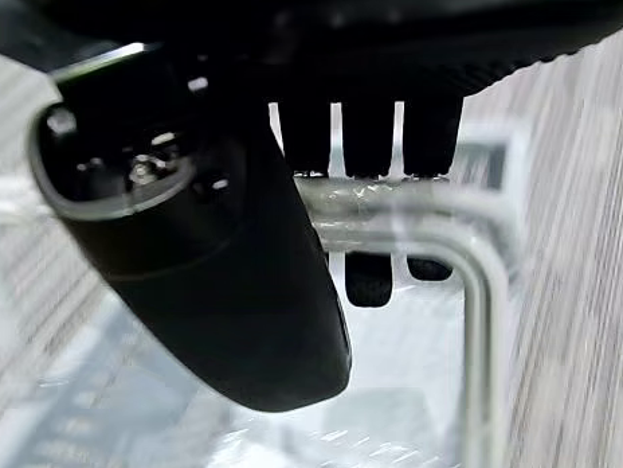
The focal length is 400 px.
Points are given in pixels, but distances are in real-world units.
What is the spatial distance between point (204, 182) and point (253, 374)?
0.037m

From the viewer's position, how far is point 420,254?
126mm

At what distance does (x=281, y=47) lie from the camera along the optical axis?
61 millimetres

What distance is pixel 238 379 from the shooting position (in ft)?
0.254

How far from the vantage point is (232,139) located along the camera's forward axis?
0.063m

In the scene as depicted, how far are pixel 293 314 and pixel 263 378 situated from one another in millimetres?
15

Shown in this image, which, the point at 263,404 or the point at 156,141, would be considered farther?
the point at 263,404

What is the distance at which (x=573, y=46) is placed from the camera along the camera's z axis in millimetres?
64

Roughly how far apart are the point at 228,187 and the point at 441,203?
0.251 ft

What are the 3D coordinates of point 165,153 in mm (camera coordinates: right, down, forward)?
(-22, -12, 62)

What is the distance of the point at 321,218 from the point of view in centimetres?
11.6

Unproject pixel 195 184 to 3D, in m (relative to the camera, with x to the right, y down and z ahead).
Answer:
(-0.017, -0.007, 0.062)

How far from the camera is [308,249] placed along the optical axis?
0.240 feet

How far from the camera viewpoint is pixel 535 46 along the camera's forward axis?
61 mm

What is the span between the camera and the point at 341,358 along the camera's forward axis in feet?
0.283

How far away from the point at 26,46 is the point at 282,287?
0.168 ft

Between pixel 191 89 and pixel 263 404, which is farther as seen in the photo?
pixel 263 404

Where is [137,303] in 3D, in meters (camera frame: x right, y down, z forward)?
(-0.027, 0.011, 0.066)

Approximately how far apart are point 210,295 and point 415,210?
0.074 m

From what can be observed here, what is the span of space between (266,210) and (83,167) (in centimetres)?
2.7

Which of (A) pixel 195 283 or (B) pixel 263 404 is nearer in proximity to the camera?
(A) pixel 195 283
